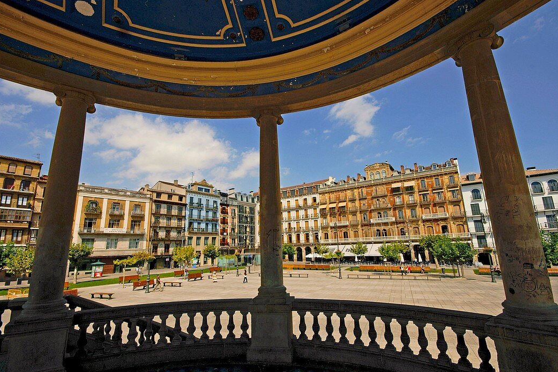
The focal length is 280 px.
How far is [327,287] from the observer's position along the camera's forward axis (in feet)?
79.5

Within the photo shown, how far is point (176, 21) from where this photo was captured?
18.7 ft

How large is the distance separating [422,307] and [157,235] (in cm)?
5747

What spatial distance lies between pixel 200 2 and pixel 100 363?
22.7 ft

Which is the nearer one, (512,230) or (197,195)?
(512,230)

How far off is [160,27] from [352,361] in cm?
750

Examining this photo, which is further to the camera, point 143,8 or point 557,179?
point 557,179

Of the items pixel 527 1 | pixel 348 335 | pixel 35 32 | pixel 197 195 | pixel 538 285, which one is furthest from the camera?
pixel 197 195

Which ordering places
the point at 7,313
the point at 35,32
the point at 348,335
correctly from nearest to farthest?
the point at 35,32 < the point at 348,335 < the point at 7,313

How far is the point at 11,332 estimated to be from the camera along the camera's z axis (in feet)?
14.1

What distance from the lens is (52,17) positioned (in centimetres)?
528

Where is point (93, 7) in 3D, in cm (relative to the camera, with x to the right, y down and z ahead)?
(-351, -337, 521)

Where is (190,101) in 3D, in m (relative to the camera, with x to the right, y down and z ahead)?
(-2.19, -2.07, 6.77)

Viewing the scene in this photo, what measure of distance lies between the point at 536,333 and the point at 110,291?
1157 inches

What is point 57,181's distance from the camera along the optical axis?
5131 millimetres

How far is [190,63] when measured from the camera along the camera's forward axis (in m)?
6.45

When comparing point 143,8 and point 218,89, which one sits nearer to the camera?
point 143,8

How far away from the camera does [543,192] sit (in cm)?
4703

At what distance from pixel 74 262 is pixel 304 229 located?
45323mm

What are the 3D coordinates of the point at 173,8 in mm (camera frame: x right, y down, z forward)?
(-2092, -3521, 5464)

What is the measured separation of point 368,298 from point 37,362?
17204 mm

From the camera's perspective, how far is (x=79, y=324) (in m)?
5.06

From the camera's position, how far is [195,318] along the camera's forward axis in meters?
12.7
